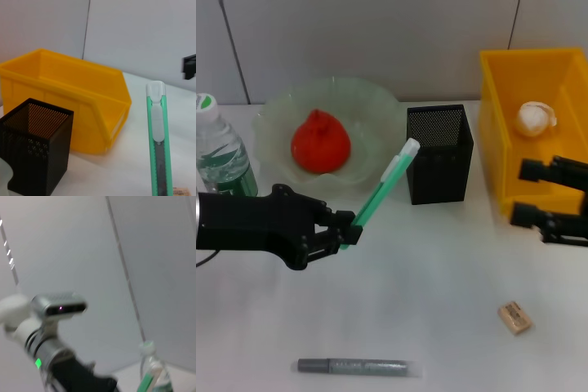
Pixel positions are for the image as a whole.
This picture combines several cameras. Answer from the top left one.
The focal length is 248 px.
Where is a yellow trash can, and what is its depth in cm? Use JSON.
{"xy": [65, 101], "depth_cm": 39.1}
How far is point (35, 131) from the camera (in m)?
0.382
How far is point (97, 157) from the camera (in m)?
0.435
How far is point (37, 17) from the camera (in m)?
0.562
